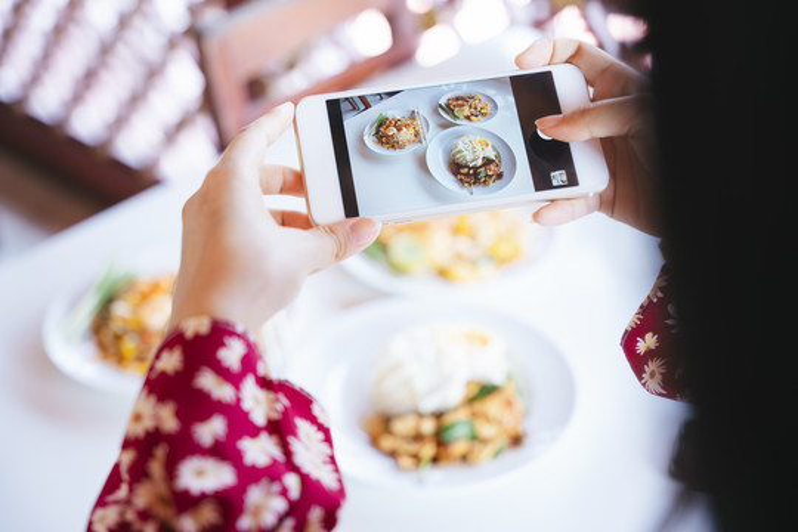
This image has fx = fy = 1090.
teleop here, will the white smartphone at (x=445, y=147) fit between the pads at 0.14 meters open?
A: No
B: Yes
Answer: B
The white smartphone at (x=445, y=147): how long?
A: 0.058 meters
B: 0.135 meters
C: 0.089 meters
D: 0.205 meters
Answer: B
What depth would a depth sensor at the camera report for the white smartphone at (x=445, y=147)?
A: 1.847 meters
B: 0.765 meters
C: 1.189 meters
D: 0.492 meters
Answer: D
